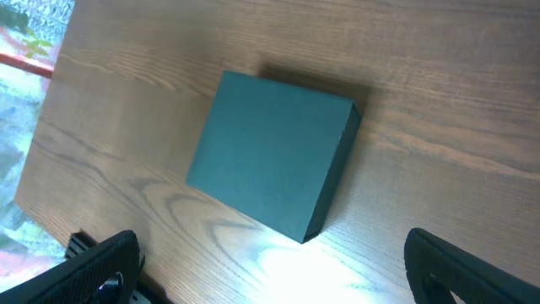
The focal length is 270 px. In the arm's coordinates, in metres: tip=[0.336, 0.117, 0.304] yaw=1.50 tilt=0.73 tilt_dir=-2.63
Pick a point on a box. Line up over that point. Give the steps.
Box: pixel (278, 136)
Spot straight below the gripper: (369, 210)
Gap right in the image ≈ -0.097 m
Gap up in the image ≈ 0.094 m
Image right, in the arm's axes = (cos(yaw), sin(yaw)) = (cos(1.50), sin(1.50)) = (0.071, 0.997)
Image up, in the arm's axes = (-sin(yaw), cos(yaw)) = (-0.997, 0.071)
Move = gap right * image right + gap up * image up = -0.097 * (0.071, 0.997) + 0.094 * (-0.997, 0.071) = (-0.101, -0.090) m
Target = tip + move = (0.336, 0.117) + (-0.101, -0.090) = (0.235, 0.027) m
Length of the move = sqrt((-0.101)^2 + (-0.090)^2) = 0.135 m
Already lined up (within 0.02 m)? 0.135 >= 0.02, so no
